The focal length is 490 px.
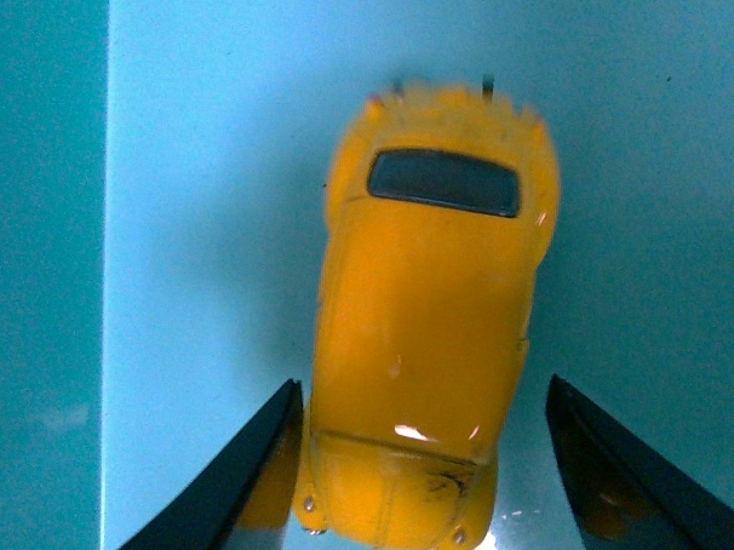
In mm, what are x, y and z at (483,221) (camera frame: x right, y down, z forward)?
(20, -9, 84)

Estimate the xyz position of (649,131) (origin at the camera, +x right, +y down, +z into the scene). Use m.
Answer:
(0.069, -0.035, 0.117)

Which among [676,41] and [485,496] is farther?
[676,41]

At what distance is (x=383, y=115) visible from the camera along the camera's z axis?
0.332ft

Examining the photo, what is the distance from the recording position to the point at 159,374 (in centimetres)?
13.9

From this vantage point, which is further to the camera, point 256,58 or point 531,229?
point 256,58

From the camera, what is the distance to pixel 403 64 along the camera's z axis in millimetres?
126

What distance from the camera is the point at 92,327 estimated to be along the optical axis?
139 mm

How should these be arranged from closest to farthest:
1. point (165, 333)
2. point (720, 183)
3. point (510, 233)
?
point (510, 233) < point (720, 183) < point (165, 333)

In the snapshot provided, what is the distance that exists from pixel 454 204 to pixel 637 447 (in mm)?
50

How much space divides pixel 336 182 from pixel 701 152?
0.292ft

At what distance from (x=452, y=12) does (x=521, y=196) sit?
6.8 centimetres

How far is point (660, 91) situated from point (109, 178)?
0.492ft

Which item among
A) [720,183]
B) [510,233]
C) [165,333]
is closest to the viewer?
[510,233]

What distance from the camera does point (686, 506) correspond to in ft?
0.216

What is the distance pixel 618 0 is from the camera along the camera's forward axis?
119mm

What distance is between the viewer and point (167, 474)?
140 millimetres

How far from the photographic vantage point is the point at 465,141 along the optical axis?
90mm

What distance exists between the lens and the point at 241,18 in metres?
0.134

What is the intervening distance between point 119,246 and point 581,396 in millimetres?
128

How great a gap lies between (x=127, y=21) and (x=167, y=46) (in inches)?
0.59

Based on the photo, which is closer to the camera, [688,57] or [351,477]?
[351,477]

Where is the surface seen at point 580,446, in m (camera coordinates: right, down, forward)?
(0.037, 0.030, 0.082)
